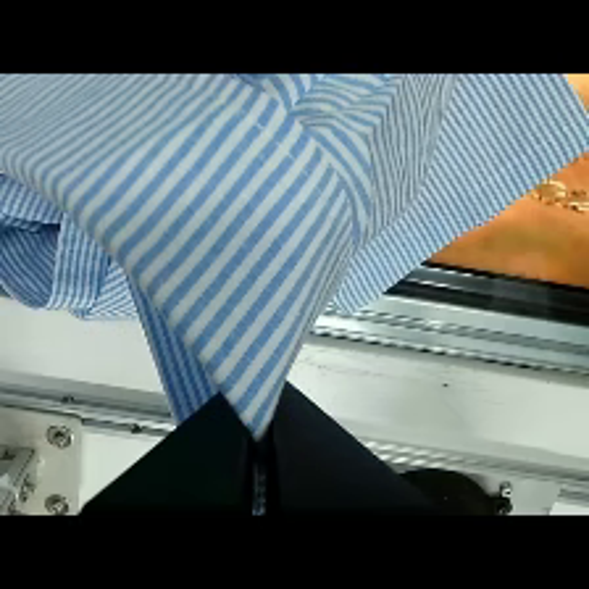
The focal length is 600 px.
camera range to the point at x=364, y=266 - 38.9 cm
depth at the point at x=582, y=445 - 45.9 cm
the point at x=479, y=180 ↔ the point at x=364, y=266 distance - 8.7 cm
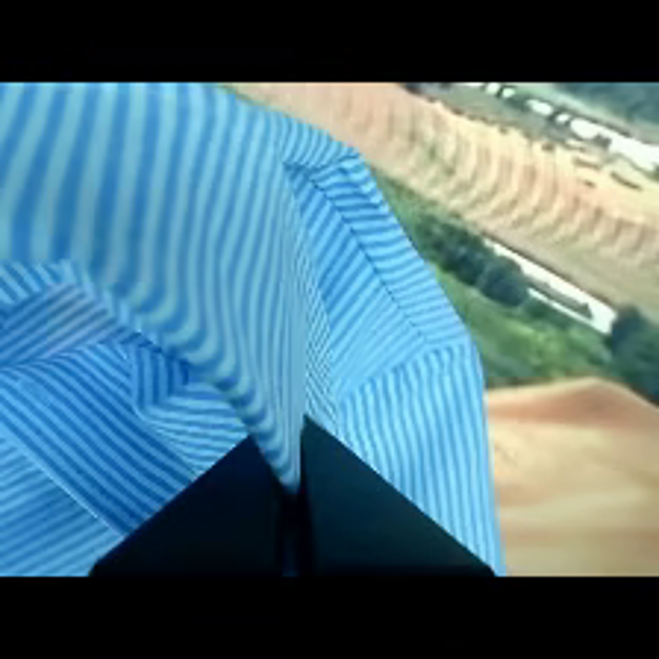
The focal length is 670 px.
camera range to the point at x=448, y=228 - 23.1 cm
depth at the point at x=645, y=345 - 23.3 cm
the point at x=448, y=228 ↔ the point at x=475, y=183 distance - 1.7 cm
